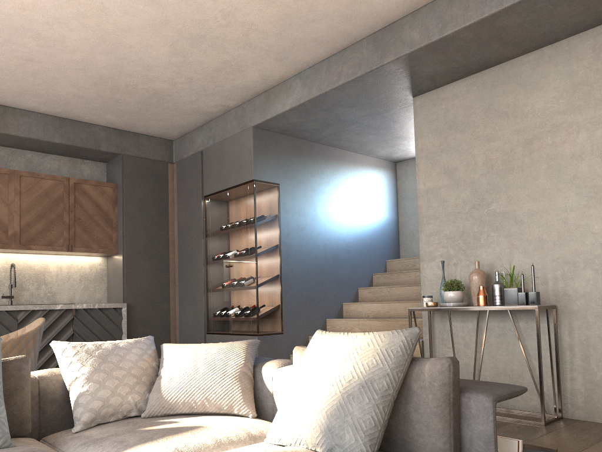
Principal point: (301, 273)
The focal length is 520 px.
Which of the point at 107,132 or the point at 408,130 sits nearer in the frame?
the point at 408,130

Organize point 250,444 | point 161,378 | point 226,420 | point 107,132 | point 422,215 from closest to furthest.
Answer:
point 250,444, point 226,420, point 161,378, point 422,215, point 107,132

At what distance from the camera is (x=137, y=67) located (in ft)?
15.4

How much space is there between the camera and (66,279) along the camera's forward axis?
6224mm

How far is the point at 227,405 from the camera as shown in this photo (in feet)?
7.69

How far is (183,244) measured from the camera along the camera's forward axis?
6.48 meters

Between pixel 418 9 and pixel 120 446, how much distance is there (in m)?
3.62

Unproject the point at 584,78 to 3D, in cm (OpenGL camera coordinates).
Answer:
(202, 139, -370)

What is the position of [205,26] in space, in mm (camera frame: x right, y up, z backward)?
(-745, 1923, -4048)

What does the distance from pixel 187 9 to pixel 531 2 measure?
2362 mm

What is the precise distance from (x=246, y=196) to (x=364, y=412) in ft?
13.7

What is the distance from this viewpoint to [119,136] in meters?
6.27

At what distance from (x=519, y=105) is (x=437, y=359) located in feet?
10.2

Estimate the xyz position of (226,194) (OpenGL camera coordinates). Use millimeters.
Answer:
(-834, 886, -5819)

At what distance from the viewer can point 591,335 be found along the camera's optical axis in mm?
3631

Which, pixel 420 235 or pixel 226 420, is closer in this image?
pixel 226 420

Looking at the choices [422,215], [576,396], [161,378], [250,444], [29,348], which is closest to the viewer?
[250,444]

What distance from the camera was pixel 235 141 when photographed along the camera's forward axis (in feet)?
18.7

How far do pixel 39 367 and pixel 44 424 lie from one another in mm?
3489

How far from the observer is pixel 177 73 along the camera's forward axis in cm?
484

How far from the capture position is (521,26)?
361 centimetres

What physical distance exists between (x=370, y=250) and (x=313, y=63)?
2561 mm

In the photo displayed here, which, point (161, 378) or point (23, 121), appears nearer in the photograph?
point (161, 378)
